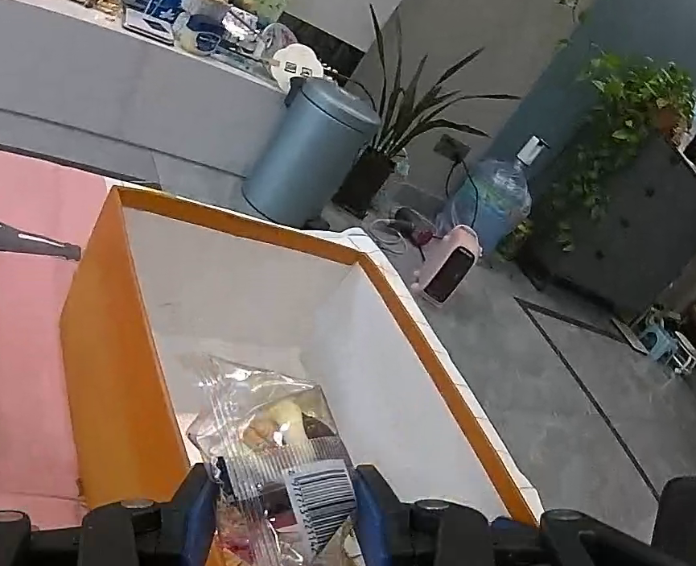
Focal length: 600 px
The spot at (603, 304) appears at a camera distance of 3.389 meters.
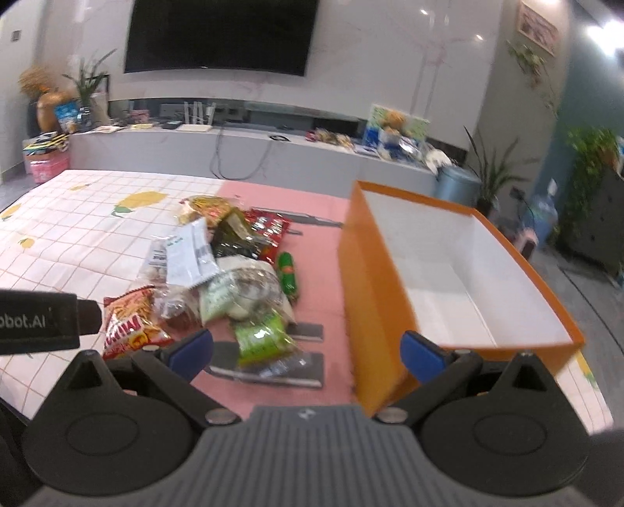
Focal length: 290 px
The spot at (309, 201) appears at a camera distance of 0.597 meters.
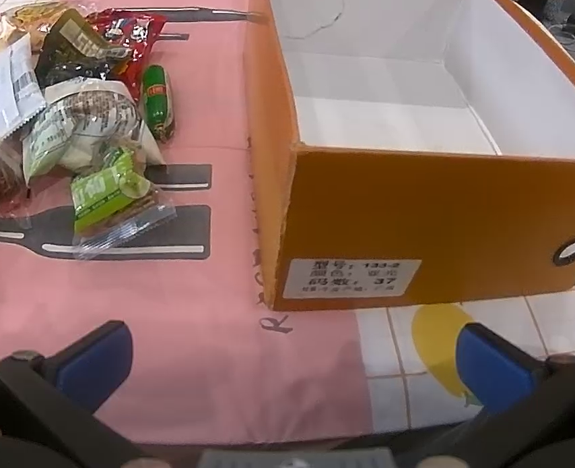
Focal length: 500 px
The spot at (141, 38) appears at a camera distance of 0.416 meters.
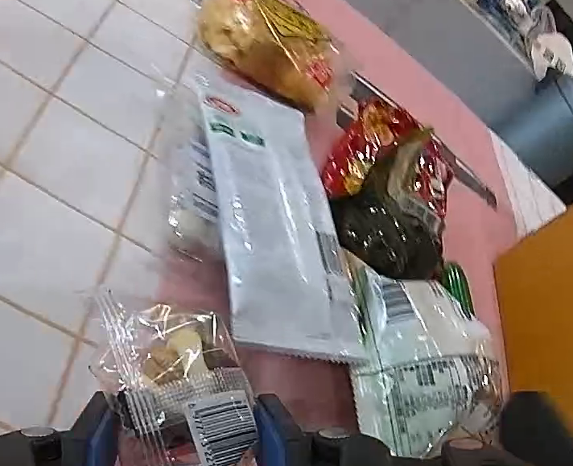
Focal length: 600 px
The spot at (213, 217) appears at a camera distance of 0.230 meters.
